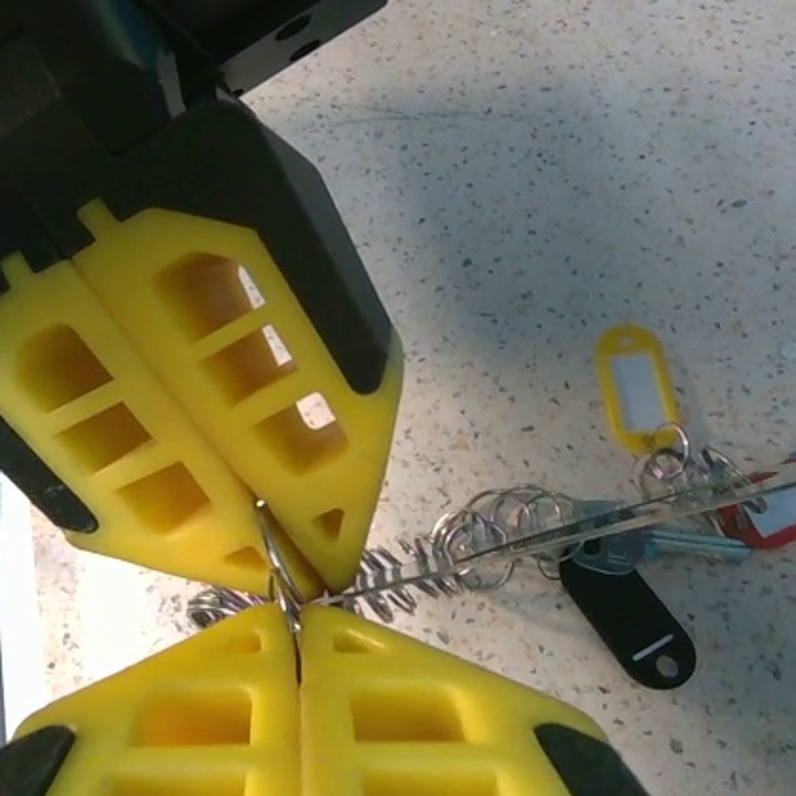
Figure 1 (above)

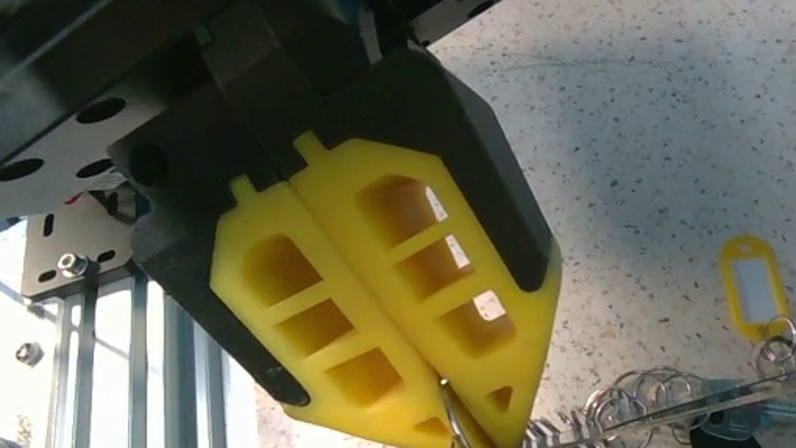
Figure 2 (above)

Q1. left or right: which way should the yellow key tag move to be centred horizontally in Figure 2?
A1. Left.

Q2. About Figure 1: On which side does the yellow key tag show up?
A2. Right.

